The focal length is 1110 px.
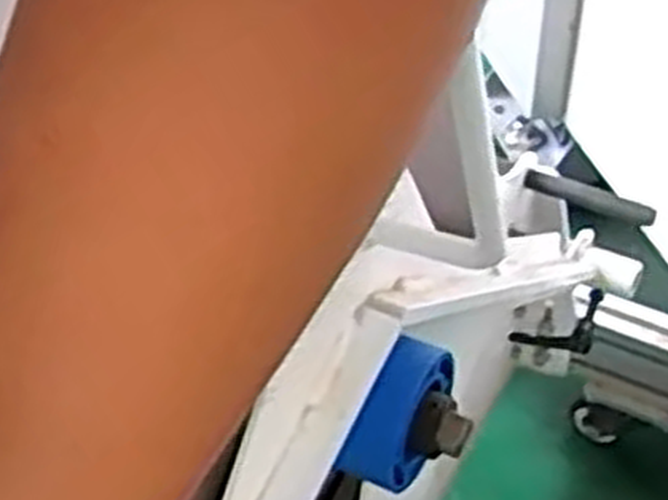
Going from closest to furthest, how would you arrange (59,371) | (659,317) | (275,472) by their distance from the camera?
1. (59,371)
2. (275,472)
3. (659,317)

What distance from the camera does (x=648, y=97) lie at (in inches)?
42.66

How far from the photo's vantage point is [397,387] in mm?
521

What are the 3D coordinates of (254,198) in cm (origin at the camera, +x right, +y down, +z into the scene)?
(-1.3, -0.9, 18.1)

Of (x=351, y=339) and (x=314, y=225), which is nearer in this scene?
(x=314, y=225)

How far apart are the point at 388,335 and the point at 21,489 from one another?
1.061ft

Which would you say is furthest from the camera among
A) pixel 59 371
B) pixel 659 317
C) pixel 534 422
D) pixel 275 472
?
pixel 534 422

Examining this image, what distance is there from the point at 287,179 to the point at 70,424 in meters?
0.053

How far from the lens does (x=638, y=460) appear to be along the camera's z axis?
110.0 centimetres

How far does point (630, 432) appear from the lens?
109.3 centimetres

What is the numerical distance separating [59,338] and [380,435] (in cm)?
35.1

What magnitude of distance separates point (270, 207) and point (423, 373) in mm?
349

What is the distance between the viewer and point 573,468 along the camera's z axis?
111.5 centimetres

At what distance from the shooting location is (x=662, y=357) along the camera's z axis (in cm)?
99.2

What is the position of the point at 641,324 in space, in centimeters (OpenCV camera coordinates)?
(27.8, 6.7, 99.5)

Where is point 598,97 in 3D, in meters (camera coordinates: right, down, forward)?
(0.278, -0.160, 1.146)

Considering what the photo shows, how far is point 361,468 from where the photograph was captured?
52.1cm

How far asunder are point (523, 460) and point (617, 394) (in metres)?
0.138

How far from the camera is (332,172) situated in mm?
187

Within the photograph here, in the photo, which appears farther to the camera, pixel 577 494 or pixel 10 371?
pixel 577 494

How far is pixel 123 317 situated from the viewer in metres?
0.181

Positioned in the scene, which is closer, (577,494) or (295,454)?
(295,454)
